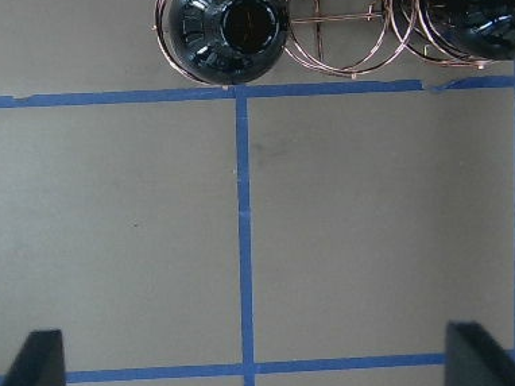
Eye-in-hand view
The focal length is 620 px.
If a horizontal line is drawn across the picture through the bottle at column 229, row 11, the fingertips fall below it.
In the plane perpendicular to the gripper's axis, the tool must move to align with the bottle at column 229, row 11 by 0.1 cm to the left and 9.0 cm up.
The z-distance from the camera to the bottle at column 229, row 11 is 26.5 cm.
